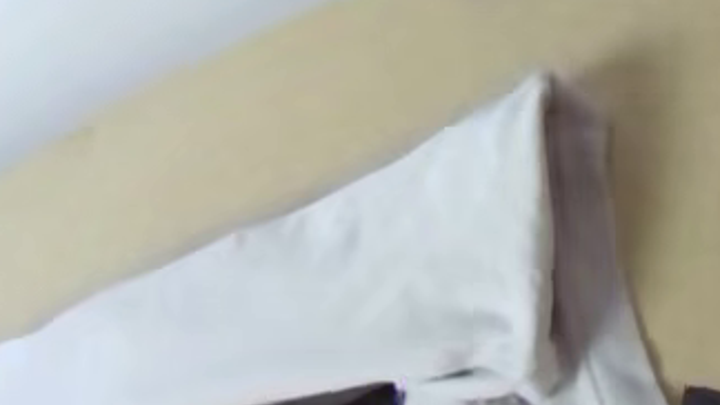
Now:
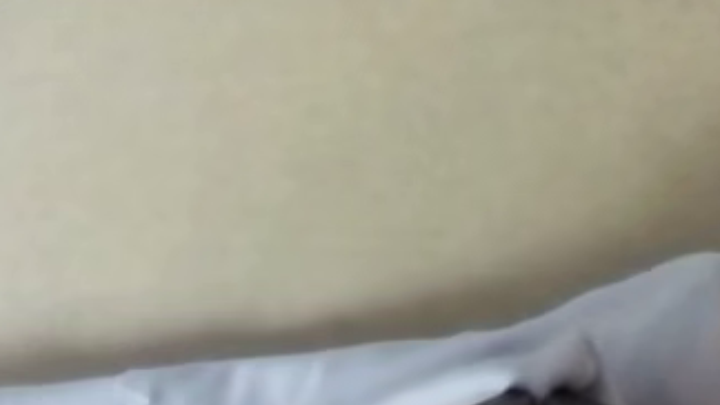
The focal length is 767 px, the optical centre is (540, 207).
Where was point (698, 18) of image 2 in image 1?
[551, 2]
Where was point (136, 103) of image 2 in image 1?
[241, 125]
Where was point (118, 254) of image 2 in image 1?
[228, 201]
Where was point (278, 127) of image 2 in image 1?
[327, 112]
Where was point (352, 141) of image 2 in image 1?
[368, 106]
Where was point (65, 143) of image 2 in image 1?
[193, 158]
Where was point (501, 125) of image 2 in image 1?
[448, 77]
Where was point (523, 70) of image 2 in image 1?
[459, 50]
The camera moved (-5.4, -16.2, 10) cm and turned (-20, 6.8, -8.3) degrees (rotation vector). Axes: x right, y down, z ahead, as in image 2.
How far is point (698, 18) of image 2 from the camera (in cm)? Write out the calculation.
Match in image 1: (551, 2)
Lens distortion: small
Without the rotation = (551, 2) rotated by (20, -6.8, 8.3) degrees = (510, -332)
Parallax in y = -332 − 18 = -350 px
Pixels from centre = -332 − 207 = -539 px
Depth = (focal length × move down − pixels from centre × move ahead) / parallax = (767 × (-16.2) − (-539) × 10) / (-350) = (-12425.4 − (-5390)) / (-350) = -7035.4 / (-350) = 20.1 cm
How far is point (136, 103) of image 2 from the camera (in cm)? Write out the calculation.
Match in image 1: (241, 125)
Lens distortion: too large to triangulate
Depth by eye ≈ 22.6 cm
